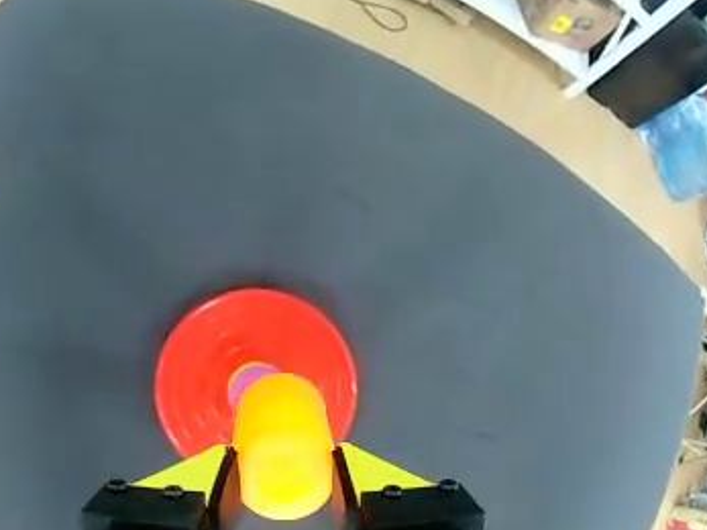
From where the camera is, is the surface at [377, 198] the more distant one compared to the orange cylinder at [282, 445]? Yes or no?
yes

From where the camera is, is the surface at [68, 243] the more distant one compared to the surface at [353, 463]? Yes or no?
yes

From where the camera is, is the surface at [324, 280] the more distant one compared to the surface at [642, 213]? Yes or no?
no

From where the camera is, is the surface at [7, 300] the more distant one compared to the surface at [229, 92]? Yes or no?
no

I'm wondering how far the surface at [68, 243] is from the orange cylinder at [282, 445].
Roughly 34.0 cm in a straight line.

